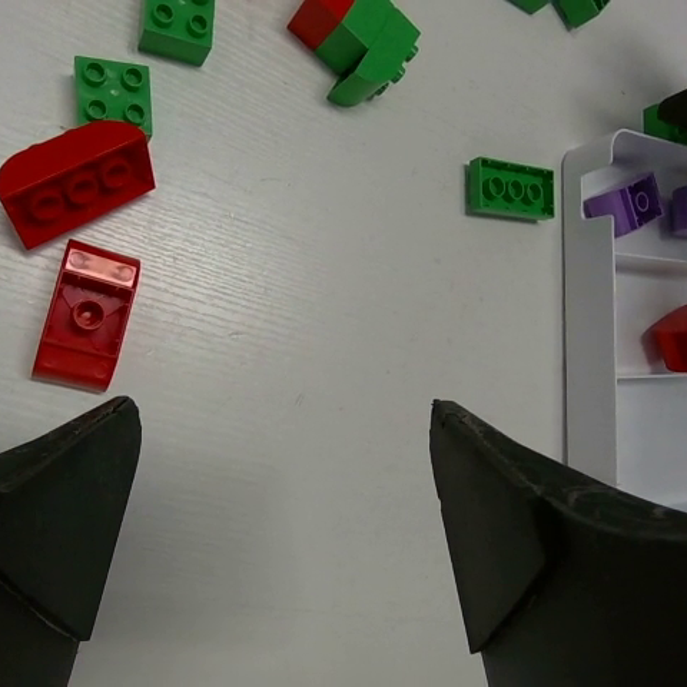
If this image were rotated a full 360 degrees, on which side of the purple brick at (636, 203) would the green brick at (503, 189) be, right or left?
Left

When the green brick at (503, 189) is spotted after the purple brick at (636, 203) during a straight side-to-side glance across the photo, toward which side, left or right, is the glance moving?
Left

